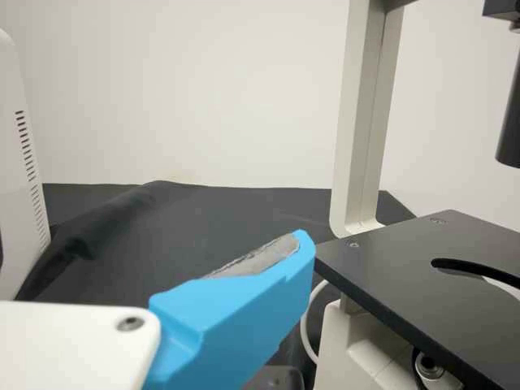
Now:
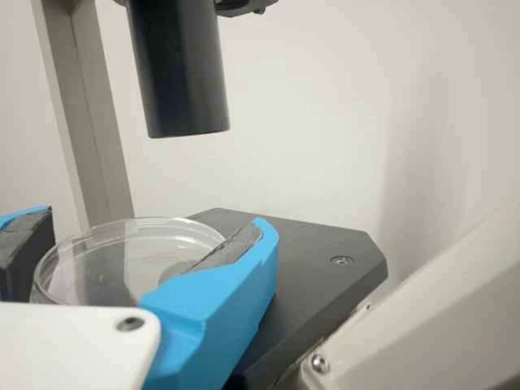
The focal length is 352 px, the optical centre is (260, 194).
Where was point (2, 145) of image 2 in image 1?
[180, 136]
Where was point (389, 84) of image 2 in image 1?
out of view
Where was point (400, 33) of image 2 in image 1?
out of view
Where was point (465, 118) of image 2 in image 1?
out of view
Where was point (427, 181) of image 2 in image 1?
out of view
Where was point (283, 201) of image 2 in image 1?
hidden
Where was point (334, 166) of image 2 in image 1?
out of view
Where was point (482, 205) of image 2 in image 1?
out of view
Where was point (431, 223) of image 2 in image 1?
out of view
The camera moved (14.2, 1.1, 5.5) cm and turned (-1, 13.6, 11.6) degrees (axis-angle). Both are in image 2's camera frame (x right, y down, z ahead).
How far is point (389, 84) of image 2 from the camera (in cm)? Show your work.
Same point in image 1: out of view, so can't triangulate
Depth ≈ 36.7 cm
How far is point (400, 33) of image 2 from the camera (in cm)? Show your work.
Same point in image 1: out of view, so can't triangulate
Depth ≈ 35.0 cm
